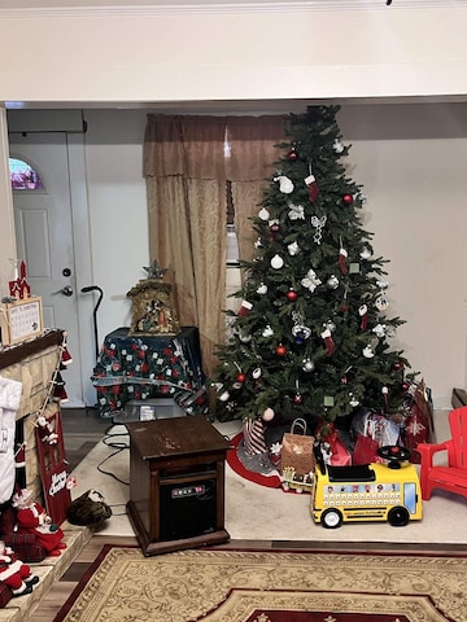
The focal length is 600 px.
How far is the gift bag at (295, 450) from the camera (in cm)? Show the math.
Edges: (300, 417), (297, 476)
Real span: about 34.2 cm
Apparent span = sqrt((300 - 297)^2 + (476 - 417)^2) = 59 px
Depth = focal length * real span / apparent span = 600 * 34.2 / 59 = 347.8 cm
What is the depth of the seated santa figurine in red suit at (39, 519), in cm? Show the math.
Edges: (13, 497), (61, 553)
Real span: about 32.6 cm
Apparent span = sqrt((61 - 13)^2 + (553 - 497)^2) = 74 px
Depth = focal length * real span / apparent span = 600 * 32.6 / 74 = 264.3 cm
